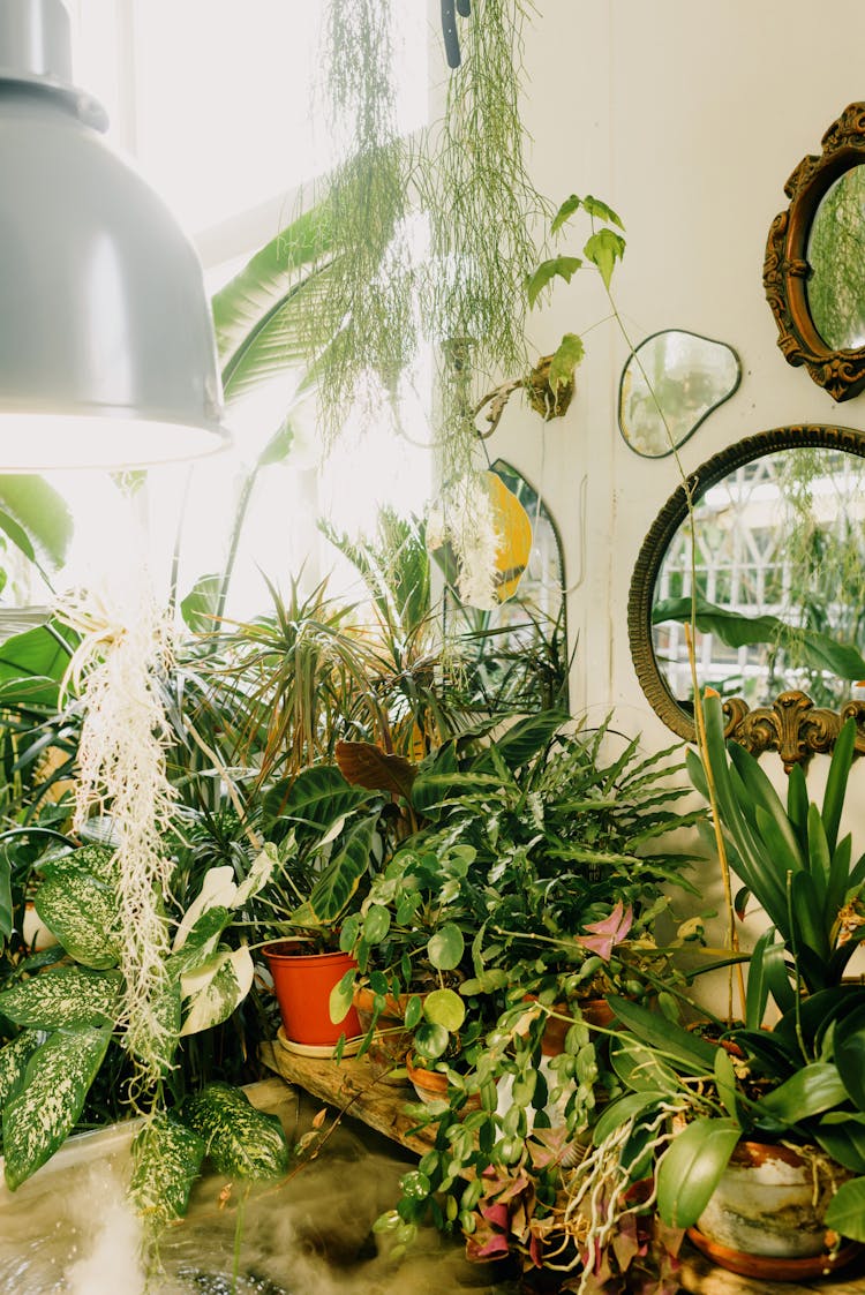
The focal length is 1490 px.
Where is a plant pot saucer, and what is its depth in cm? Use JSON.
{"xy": [316, 1048], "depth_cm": 223.2}
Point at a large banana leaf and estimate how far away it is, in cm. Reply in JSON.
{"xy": [270, 306], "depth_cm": 306.8}
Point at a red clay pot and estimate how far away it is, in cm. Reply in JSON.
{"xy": [309, 993], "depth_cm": 223.2}
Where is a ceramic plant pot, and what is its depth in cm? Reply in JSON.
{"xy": [771, 1203], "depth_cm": 165.6}
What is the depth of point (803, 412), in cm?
204.1
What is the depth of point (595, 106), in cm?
234.0
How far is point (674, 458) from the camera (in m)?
2.242
